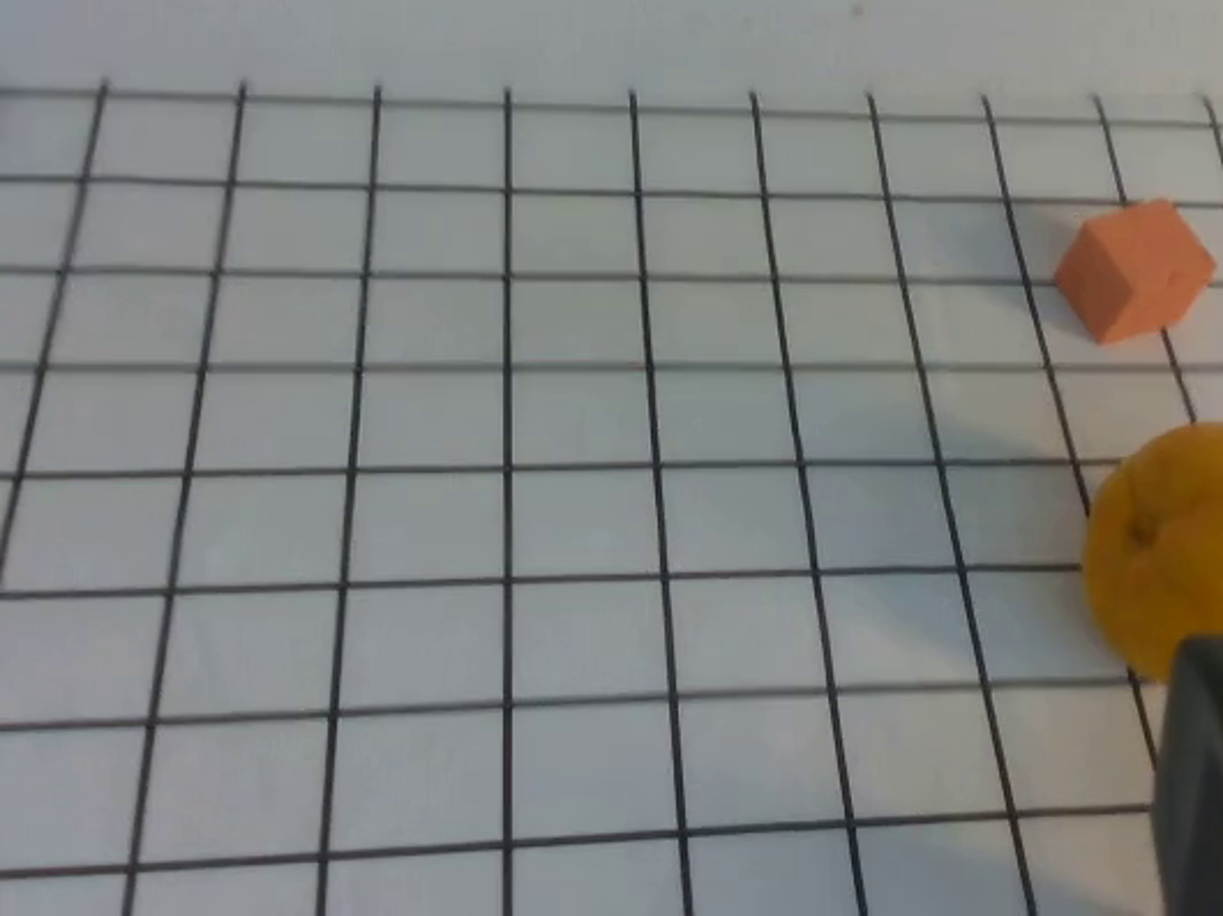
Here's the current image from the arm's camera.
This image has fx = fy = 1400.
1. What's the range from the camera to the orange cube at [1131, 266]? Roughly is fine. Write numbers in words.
Fifty-three centimetres
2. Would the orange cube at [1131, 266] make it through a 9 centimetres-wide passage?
Yes
